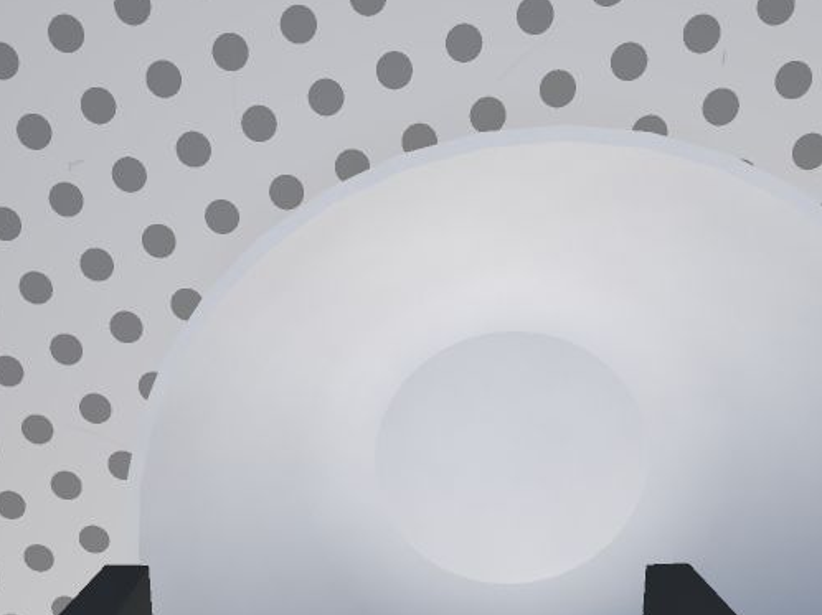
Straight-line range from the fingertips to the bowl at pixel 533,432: 6.6 centimeters.
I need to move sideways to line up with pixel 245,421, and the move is 3.8 centimeters left.
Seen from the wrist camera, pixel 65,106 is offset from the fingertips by 8.7 centimeters left.
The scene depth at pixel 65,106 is 16.8 centimeters.
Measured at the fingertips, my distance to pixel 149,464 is 5.8 centimeters.
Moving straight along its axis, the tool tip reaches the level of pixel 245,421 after 3.1 centimeters.
